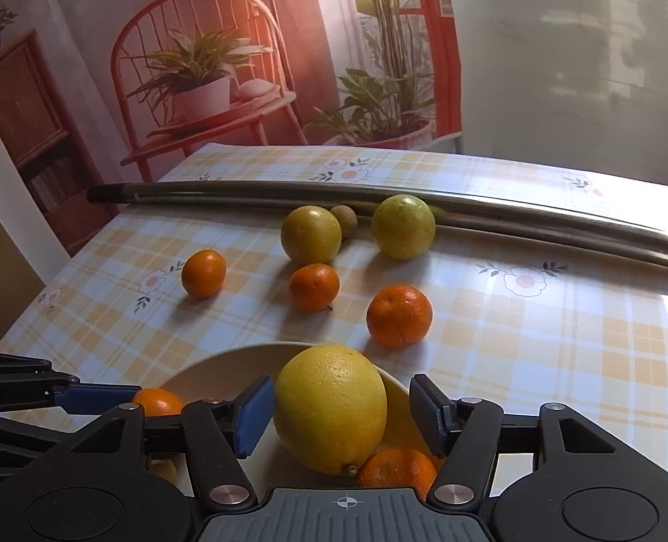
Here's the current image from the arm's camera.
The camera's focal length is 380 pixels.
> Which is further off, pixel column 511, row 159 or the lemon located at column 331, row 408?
pixel column 511, row 159
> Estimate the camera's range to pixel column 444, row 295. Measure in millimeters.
About 252 mm from the camera.
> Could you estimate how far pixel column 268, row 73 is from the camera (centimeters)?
Depth: 82.5 cm.
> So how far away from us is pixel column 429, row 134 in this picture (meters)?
Maybe 1.059 m.
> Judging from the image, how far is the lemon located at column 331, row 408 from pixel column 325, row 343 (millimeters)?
Roughly 95 mm.
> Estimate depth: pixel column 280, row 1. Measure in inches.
That's 28.4 in.
